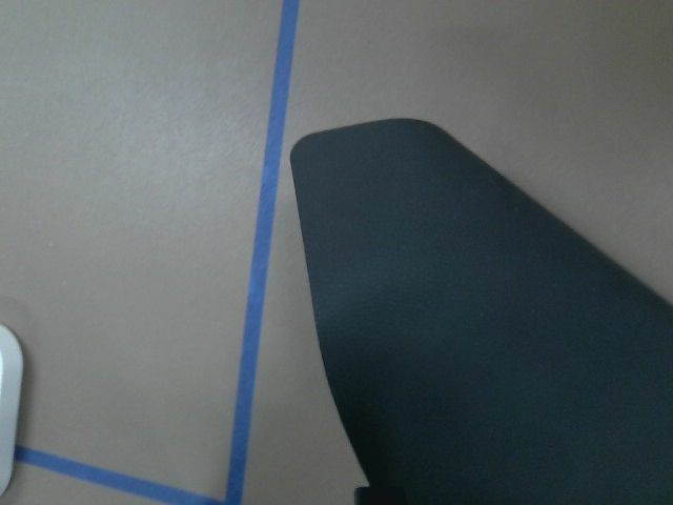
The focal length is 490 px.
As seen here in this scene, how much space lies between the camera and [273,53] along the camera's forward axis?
26.0cm

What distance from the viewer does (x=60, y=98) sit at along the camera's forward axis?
0.306 metres

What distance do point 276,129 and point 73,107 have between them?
141mm

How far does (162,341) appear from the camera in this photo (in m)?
0.279

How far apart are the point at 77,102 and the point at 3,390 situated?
0.586ft

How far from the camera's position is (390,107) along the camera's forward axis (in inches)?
9.45

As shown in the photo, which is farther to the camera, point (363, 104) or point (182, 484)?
point (182, 484)

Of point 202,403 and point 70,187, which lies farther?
point 70,187

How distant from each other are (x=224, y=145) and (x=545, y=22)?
0.170 metres

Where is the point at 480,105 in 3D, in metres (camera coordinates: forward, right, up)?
(0.226, 0.067, 0.068)

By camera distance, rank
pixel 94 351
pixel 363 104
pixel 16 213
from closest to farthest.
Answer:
pixel 363 104, pixel 94 351, pixel 16 213

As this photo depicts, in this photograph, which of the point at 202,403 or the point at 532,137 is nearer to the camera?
the point at 532,137

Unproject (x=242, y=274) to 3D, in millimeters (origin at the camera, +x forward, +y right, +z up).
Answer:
(265, -51, -13)

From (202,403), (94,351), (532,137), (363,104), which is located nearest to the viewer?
(532,137)

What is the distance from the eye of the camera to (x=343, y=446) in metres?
0.244

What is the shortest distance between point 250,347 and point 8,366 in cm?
14.9

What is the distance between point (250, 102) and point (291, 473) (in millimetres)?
199

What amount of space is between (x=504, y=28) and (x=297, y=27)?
0.344 feet

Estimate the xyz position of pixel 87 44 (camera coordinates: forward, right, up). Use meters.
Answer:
(0.301, -0.155, 0.128)

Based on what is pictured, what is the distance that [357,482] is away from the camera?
0.240m

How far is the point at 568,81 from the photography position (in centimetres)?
21.4

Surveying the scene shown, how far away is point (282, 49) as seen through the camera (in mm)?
259

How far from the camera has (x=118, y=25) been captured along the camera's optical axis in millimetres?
294
